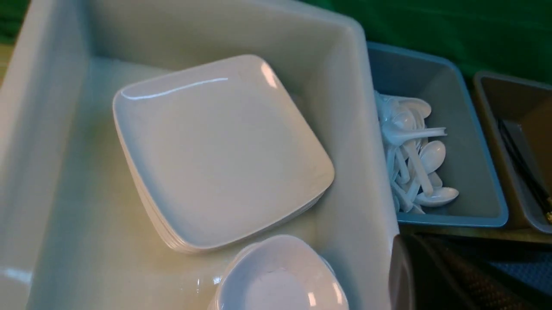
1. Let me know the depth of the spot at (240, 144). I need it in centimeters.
roughly 51.1 centimetres
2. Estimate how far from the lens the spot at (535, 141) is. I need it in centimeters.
roughly 81.7 centimetres
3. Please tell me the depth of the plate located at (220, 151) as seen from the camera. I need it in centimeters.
roughly 49.8 centimetres
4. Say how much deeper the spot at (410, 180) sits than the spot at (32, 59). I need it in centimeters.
roughly 26.5 centimetres
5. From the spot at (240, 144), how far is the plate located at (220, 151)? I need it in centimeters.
roughly 3.0 centimetres
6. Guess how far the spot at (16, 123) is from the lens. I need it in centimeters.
roughly 34.6 centimetres
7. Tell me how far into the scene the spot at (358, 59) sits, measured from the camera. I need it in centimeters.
roughly 51.8 centimetres
